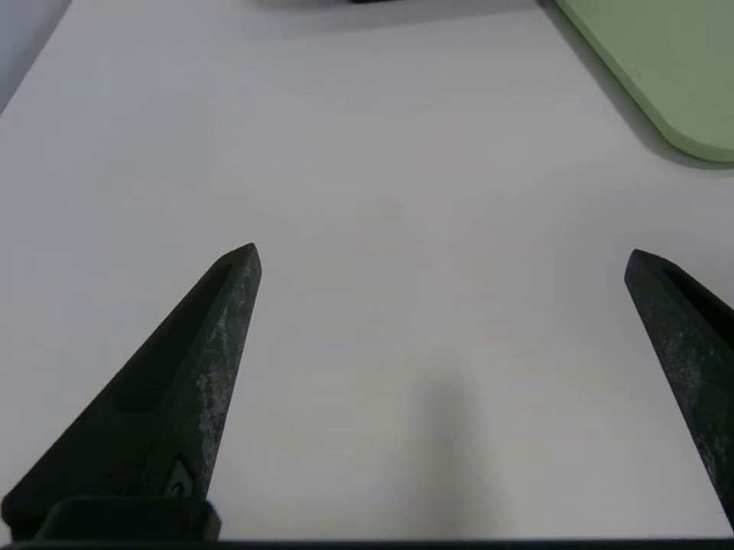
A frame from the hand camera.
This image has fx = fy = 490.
### Which of the surface at x=398, y=69 and the surface at x=505, y=145 is the camera farther from?
A: the surface at x=505, y=145 B: the surface at x=398, y=69
B

### What depth would a depth sensor at the camera report for the surface at x=4, y=41?
A: 9.5 inches B: 16.0 inches
B

### Could you estimate how far the surface at x=356, y=204 is from the camera?
A: 10.5 inches B: 44.7 inches C: 92.1 inches D: 21.7 inches
A

### Can you tell if the surface at x=108, y=155 is closer to the camera than the surface at x=286, y=240?
A: Yes B: No
B

### Looking at this photo, what's the depth of the surface at x=82, y=484?
A: 3.8 inches B: 1.2 inches C: 1.7 inches D: 2.6 inches
D

### Distance, the surface at x=356, y=204 to the surface at x=4, y=41?
A: 21.9 inches B: 13.5 inches
B

### Distance of the surface at x=398, y=69 relative to the surface at x=286, y=240?
A: 6.9 inches B: 3.3 inches
A

